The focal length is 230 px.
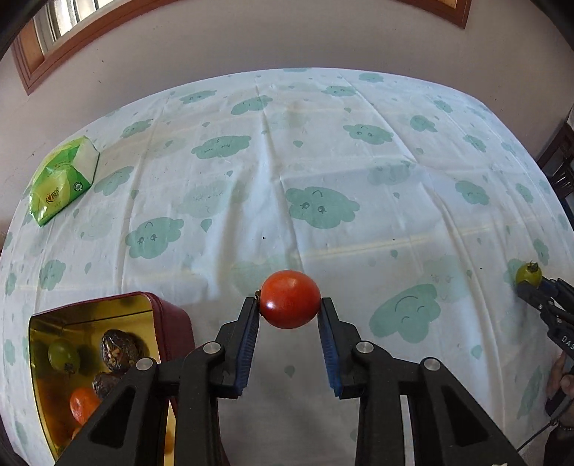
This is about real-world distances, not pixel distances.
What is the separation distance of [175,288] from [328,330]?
137 millimetres

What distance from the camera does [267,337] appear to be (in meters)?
0.149

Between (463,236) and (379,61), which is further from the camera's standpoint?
(379,61)

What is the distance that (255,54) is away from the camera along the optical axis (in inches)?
19.81

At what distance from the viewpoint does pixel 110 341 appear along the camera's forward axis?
12.0 cm

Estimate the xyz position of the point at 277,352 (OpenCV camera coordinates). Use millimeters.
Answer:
(-7, 83, 144)

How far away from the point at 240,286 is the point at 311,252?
0.062 m

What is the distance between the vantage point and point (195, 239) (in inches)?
7.48

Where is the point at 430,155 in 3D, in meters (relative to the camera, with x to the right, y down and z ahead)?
(0.190, -0.107, 0.251)

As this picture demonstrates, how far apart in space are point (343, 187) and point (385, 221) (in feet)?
0.169

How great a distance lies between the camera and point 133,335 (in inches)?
5.70

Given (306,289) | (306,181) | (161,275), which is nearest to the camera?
(306,289)

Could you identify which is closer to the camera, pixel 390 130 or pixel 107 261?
pixel 107 261

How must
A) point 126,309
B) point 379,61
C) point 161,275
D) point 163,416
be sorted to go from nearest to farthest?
point 163,416, point 126,309, point 161,275, point 379,61

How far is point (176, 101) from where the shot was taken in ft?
1.090

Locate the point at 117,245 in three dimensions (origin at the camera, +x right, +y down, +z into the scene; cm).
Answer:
(-17.2, 1.0, 18.8)

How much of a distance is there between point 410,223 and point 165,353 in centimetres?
22.2

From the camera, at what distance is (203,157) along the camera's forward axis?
24.4 cm

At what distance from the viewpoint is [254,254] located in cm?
18.2

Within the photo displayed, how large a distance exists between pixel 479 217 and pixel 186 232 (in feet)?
1.044

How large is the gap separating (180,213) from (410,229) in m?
0.219

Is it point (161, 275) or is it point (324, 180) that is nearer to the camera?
point (161, 275)

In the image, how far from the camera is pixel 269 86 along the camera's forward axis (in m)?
0.337
